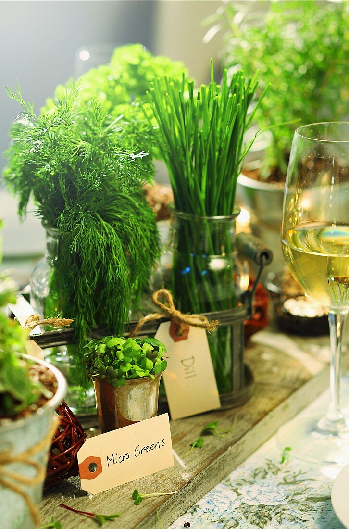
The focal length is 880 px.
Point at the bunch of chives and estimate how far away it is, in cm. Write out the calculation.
Position in the image: (205, 191)
Opposite edges: (211, 61), (221, 392)
Size in the image = sqrt((221 - 211)^2 + (392 - 61)^2) = 331 px
Physical size ≈ 26.1 cm
Distance = focal length * physical size / size in the image = 880 * 26.1 / 331 = 69.4 cm
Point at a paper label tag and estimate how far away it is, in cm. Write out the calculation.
Position in the image: (188, 372)
Opposite edges: (169, 321), (195, 413)
Size in the image = sqrt((195 - 169)^2 + (413 - 321)^2) = 96 px
Physical size ≈ 7.7 cm
Distance = focal length * physical size / size in the image = 880 * 7.7 / 96 = 70.6 cm
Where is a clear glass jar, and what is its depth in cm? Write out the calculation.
Position in the image: (54, 308)
Opposite edges: (44, 226), (79, 417)
Size in the image = sqrt((79 - 44)^2 + (417 - 226)^2) = 194 px
Physical size ≈ 15.0 cm
Distance = focal length * physical size / size in the image = 880 * 15.0 / 194 = 68.0 cm
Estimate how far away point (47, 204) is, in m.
0.654
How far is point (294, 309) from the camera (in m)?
0.871
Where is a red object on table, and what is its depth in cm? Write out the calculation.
Position in the image: (65, 447)
Opposite edges: (57, 482), (70, 409)
Size in the image = sqrt((70 - 57)^2 + (482 - 409)^2) = 74 px
Physical size ≈ 5.2 cm
Distance = focal length * physical size / size in the image = 880 * 5.2 / 74 = 61.8 cm
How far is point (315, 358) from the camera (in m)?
0.827
